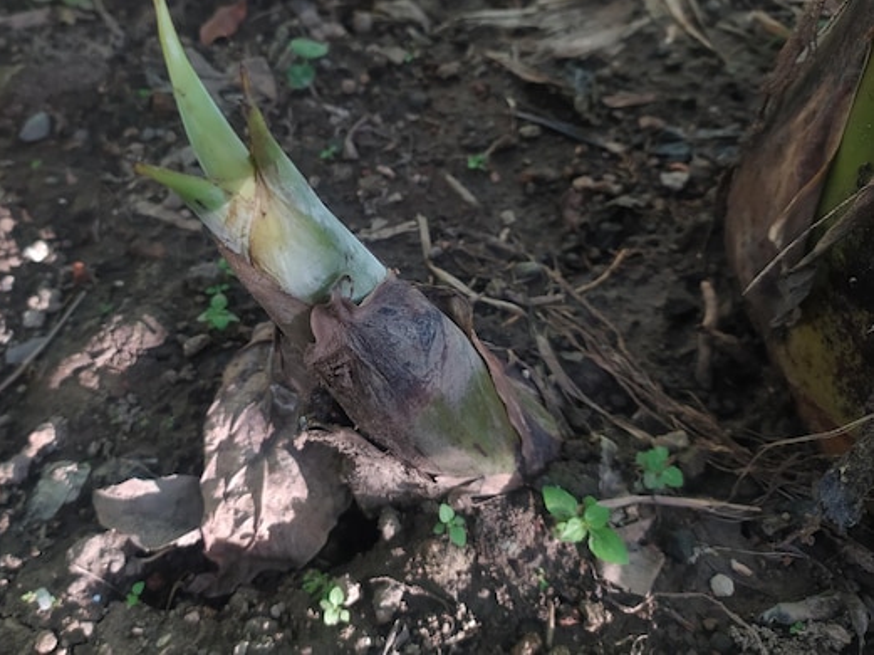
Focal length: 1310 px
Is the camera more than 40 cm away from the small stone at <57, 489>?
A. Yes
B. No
A
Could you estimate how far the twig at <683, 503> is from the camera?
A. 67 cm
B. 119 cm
A
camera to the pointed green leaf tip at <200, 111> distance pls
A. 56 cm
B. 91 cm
A
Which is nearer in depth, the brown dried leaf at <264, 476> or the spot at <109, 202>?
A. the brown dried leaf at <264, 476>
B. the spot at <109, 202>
A
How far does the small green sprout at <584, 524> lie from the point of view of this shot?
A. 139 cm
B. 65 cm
B
